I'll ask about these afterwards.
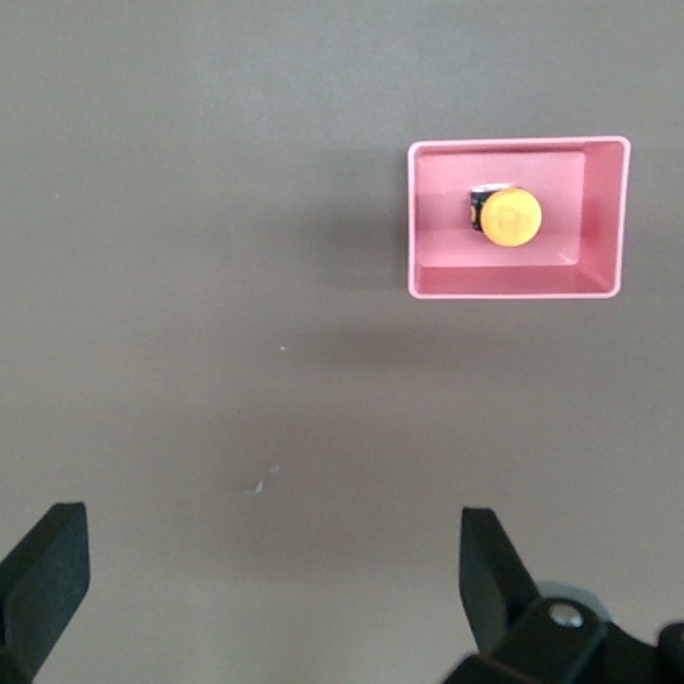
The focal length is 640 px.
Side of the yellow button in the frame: right.
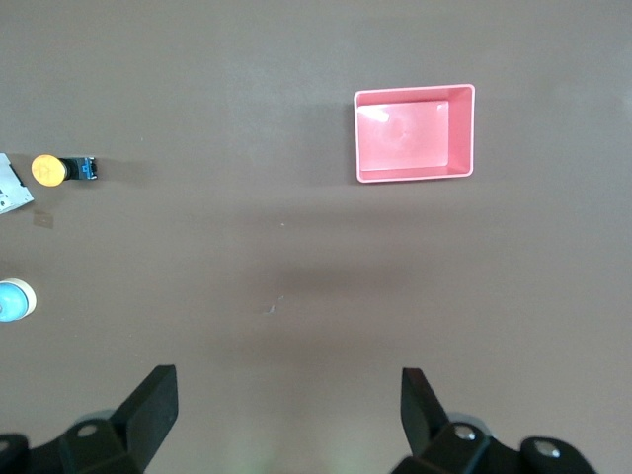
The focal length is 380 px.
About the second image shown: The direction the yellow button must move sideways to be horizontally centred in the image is right.
